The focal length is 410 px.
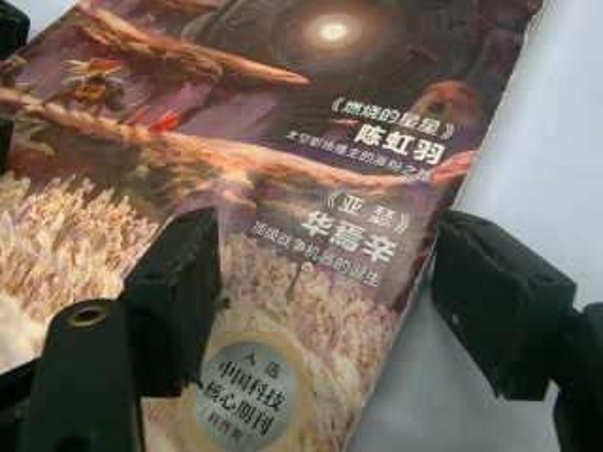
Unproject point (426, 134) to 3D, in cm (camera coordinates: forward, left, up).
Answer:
(10.6, -3.2, 2.4)

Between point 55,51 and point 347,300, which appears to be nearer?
point 347,300

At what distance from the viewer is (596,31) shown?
150 millimetres

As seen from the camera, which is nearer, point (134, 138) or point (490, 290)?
point (490, 290)

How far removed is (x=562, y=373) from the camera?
0.208 feet

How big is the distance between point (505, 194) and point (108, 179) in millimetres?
116

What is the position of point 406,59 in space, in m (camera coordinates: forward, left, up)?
(0.127, -0.032, 0.052)

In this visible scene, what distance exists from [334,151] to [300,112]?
2.2 cm

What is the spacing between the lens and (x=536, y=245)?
0.361ft

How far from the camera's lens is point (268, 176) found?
10.8 centimetres

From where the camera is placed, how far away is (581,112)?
132 mm

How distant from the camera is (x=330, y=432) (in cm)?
7.7

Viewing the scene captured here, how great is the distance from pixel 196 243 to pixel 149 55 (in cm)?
11.3

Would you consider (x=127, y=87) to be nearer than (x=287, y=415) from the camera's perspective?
No

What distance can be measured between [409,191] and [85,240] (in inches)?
3.27

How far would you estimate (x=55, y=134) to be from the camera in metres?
0.135

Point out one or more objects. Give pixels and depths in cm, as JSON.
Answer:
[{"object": "magazine", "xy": [225, 170], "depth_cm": 11.3}]

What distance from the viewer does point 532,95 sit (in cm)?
13.7
